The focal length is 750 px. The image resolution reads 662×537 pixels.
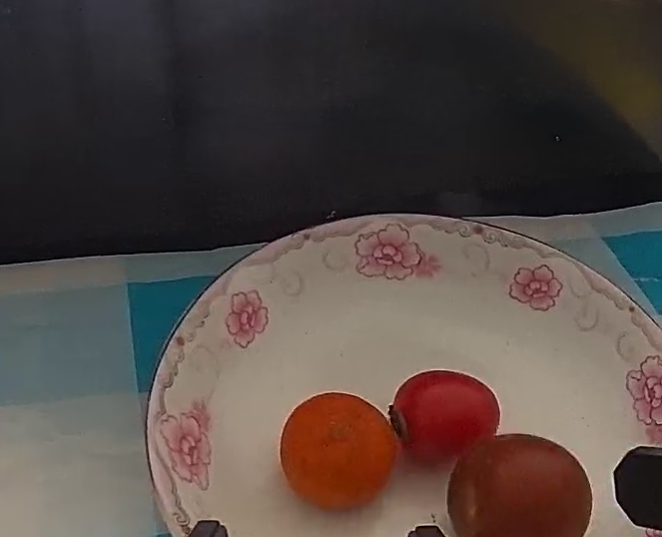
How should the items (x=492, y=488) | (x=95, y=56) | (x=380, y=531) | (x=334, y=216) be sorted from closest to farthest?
1. (x=492, y=488)
2. (x=380, y=531)
3. (x=95, y=56)
4. (x=334, y=216)

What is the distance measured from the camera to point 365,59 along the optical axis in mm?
274

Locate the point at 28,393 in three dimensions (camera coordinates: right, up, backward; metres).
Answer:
(-0.109, -0.043, -0.249)

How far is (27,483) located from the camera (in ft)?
0.728

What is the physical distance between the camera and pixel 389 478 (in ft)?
0.752

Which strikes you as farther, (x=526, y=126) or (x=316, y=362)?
(x=526, y=126)

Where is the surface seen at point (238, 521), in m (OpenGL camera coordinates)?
(-0.027, -0.073, -0.205)

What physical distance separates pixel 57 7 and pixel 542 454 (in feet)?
0.675

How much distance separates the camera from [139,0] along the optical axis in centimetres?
23.2

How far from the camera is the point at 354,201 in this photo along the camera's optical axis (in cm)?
32.1

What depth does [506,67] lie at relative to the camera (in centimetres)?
29.4

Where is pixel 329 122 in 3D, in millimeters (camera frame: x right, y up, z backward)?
(-1, 58, -290)

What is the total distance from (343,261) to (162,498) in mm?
121

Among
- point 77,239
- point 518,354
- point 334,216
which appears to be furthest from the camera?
point 334,216

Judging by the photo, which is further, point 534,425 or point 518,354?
point 518,354

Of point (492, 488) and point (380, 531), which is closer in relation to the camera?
point (492, 488)

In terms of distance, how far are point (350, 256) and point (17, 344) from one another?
5.16 inches

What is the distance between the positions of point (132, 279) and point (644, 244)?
24.0cm

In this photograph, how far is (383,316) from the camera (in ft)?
0.906

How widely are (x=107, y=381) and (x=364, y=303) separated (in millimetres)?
99

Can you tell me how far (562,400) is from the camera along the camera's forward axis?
25.5 centimetres

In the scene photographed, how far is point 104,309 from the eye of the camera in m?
0.282

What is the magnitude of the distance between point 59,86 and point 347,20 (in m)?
0.105
